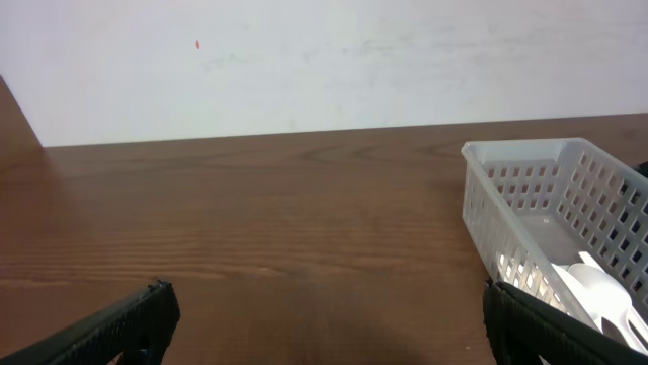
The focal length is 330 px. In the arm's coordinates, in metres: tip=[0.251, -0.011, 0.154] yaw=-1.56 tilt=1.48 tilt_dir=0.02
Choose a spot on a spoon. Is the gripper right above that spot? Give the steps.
Spoon: at (609, 293)
Spot straight below the gripper: below the image
Gap right in the image ≈ 0.221 m
Gap up in the image ≈ 0.115 m
Image right, in the arm's axes = (cos(yaw), sin(yaw)) = (cos(-1.56), sin(-1.56)) = (0.011, -1.000)
Image up, in the arm's axes = (-sin(yaw), cos(yaw)) = (1.000, 0.011)
Move = gap right * image right + gap up * image up = 0.221 * (0.011, -1.000) + 0.115 * (1.000, 0.011) = (0.117, -0.220) m
Target = tip + move = (0.251, -0.011) + (0.117, -0.220) = (0.368, -0.231) m
Distance to move = sqrt(0.117^2 + (-0.220)^2) = 0.249 m
Lined up (within 0.02 m)? 0.249 >= 0.02, so no
